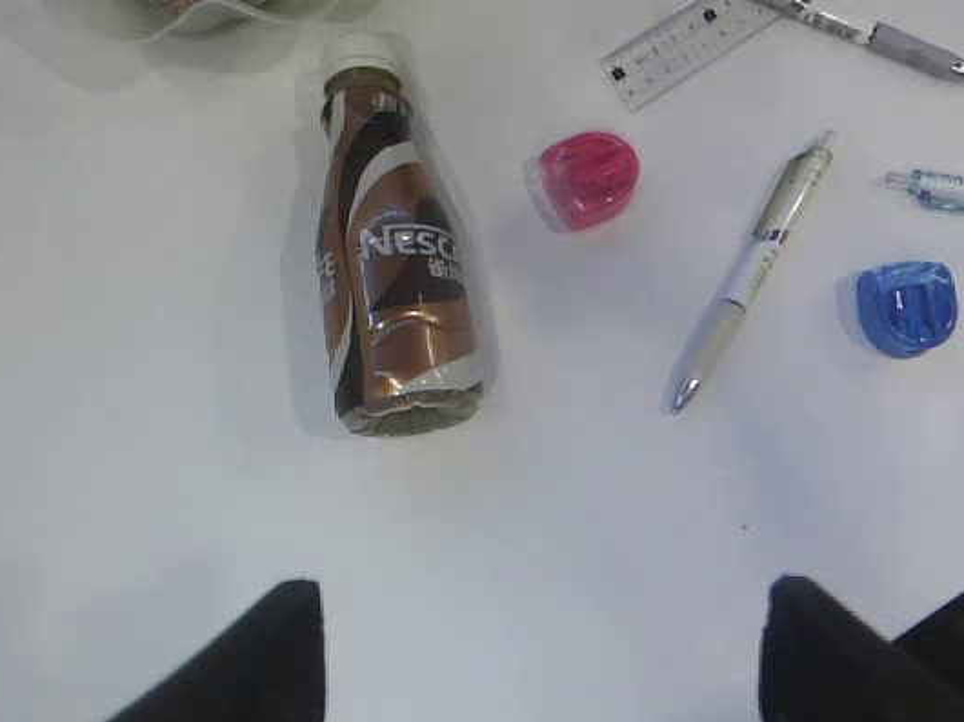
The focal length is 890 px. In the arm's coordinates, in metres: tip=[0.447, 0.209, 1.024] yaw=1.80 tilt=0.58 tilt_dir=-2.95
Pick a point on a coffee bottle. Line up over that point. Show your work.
Coffee bottle: at (401, 326)
Going straight down, the gripper lands at: (519, 612)
Offset right in the image ≈ -0.045 m
Offset up in the image ≈ 0.104 m
Image right, in the arm's axes = (cos(yaw), sin(yaw)) = (cos(1.80), sin(1.80)) = (-0.227, 0.974)
Image up, in the arm's axes = (-sin(yaw), cos(yaw)) = (-0.974, -0.227)
Move = offset right · image right + offset up · image up = -0.045 · (-0.227, 0.974) + 0.104 · (-0.974, -0.227) = (-0.091, -0.067) m
Goal = tip + move = (0.447, 0.209) + (-0.091, -0.067) = (0.356, 0.142) m
Length of the move = √((-0.091)² + (-0.067)²) = 0.113 m
Lined up to begin with (within 0.02 m)? 0.113 ≥ 0.02, so no
